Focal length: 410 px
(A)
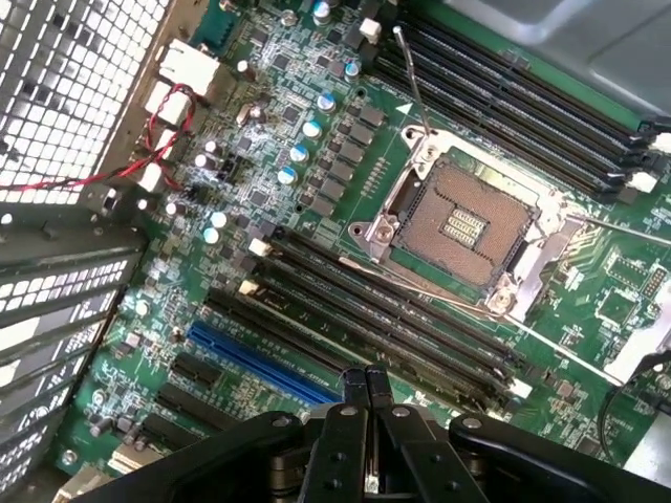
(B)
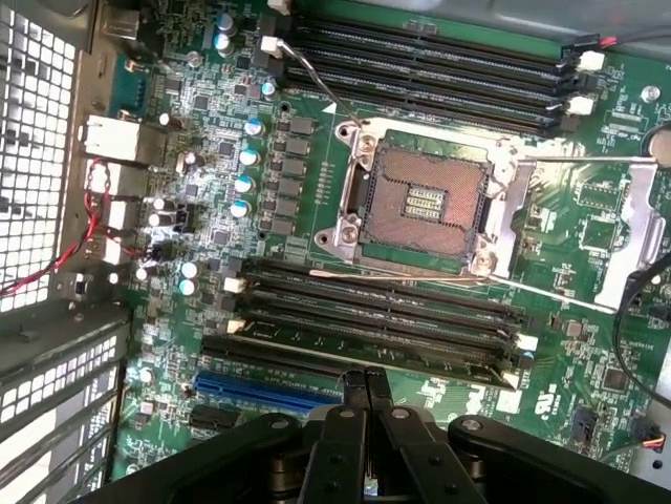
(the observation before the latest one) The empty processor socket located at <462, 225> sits 21.2 cm from the camera.
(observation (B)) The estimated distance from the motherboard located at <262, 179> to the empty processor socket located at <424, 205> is 8.4 cm.
